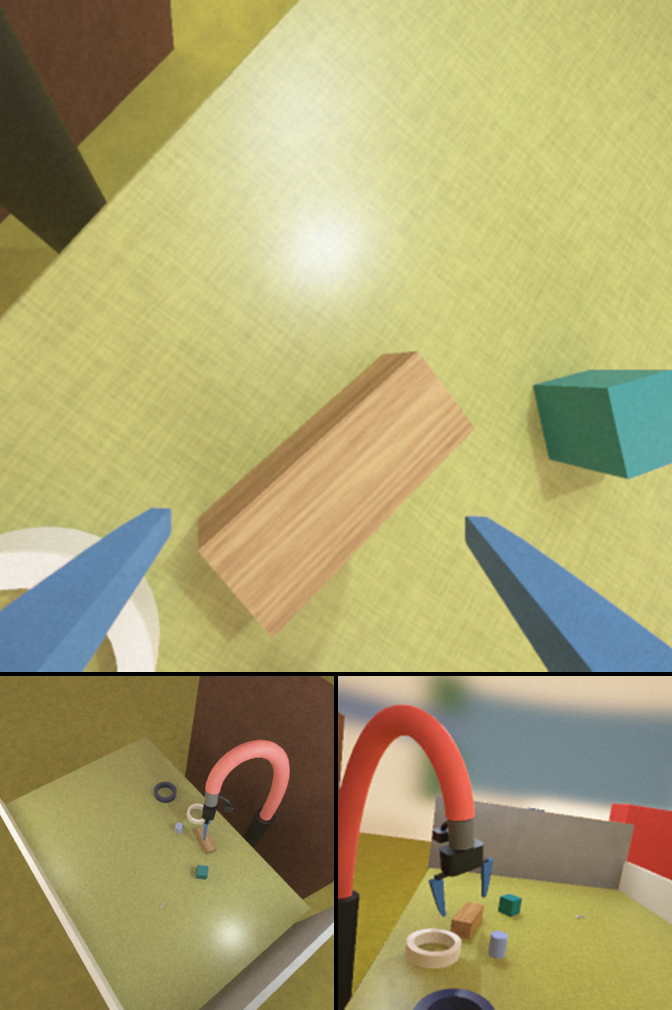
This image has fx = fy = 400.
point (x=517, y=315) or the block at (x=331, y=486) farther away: Point (x=517, y=315).
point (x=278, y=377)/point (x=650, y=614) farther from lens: Point (x=650, y=614).
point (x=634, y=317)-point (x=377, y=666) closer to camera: Point (x=377, y=666).
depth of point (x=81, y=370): 6 inches.
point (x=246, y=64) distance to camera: 8 inches.
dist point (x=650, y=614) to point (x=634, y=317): 7 inches.
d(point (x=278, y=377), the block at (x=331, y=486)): 2 inches.
